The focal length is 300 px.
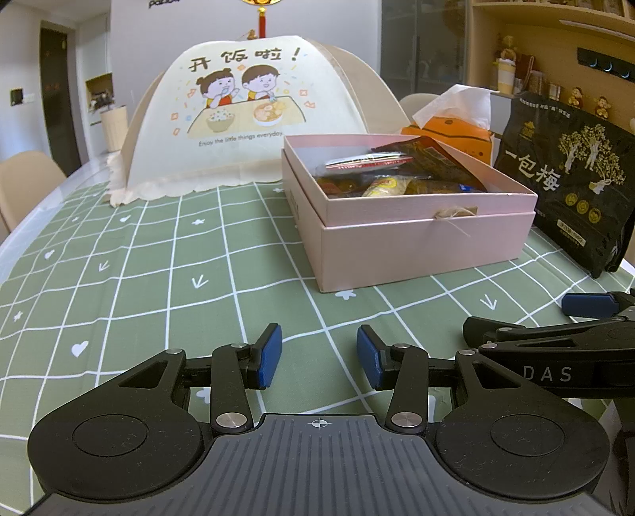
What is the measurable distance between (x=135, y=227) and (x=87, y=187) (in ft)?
1.01

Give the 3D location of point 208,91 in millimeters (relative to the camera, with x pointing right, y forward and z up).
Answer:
(-162, 362, 250)

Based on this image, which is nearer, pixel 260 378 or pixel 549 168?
pixel 260 378

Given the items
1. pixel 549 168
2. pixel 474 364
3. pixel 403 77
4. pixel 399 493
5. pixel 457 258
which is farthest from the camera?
pixel 403 77

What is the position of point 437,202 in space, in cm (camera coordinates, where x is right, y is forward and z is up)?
(7.9, 18.4, 4.0)

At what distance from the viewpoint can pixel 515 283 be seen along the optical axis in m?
0.21

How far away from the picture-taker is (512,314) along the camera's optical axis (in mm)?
180

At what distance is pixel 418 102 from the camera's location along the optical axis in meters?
0.99

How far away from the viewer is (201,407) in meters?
0.13

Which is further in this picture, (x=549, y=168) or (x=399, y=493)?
(x=549, y=168)

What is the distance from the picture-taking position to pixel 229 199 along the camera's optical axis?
1.088 ft

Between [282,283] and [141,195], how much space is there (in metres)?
0.28

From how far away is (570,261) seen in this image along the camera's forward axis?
0.24 metres

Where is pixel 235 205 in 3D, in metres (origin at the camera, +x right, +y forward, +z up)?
(-0.092, 0.318, 0.064)

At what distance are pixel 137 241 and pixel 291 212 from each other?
0.16 metres

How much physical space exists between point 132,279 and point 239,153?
0.23 meters

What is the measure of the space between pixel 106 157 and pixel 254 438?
2.889 ft

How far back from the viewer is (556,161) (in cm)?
25.6

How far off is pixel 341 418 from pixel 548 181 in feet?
1.23

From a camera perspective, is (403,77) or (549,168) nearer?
(549,168)

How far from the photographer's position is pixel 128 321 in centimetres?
17.3

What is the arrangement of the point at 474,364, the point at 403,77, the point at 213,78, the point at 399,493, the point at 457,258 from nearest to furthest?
1. the point at 399,493
2. the point at 474,364
3. the point at 457,258
4. the point at 213,78
5. the point at 403,77

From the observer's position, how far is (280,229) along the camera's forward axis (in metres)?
0.27
